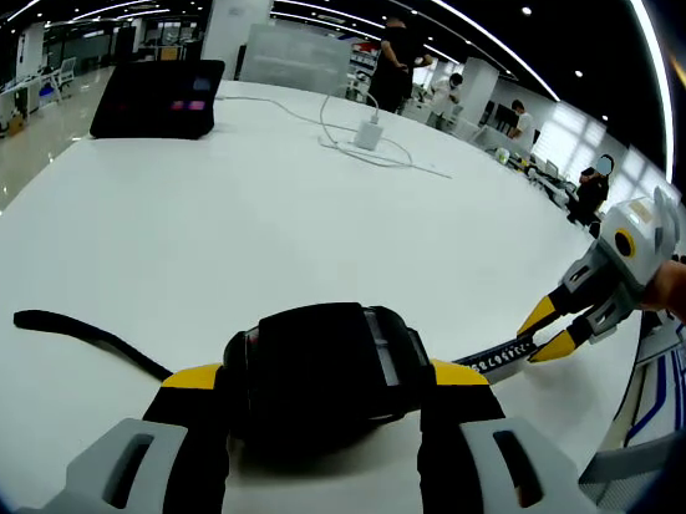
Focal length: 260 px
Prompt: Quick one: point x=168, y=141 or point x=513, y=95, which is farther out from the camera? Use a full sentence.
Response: For point x=513, y=95 versus point x=168, y=141, the deeper object is point x=513, y=95.

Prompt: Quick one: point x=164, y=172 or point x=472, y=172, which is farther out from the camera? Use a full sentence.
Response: For point x=472, y=172 versus point x=164, y=172, the deeper object is point x=472, y=172.

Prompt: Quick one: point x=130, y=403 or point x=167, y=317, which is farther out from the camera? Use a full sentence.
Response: For point x=167, y=317 versus point x=130, y=403, the deeper object is point x=167, y=317.

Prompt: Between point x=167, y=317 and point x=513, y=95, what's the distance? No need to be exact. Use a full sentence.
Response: Between point x=167, y=317 and point x=513, y=95, the distance is 7263 millimeters.

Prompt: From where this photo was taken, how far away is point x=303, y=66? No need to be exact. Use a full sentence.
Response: From where the picture was taken, point x=303, y=66 is about 854 millimeters away.

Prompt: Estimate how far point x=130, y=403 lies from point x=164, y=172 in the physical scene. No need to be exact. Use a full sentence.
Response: The straight-line distance between point x=164, y=172 and point x=130, y=403 is 258 millimeters.

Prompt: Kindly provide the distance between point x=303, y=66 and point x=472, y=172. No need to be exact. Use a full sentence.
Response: Taking depth into account, point x=303, y=66 and point x=472, y=172 are 766 millimeters apart.

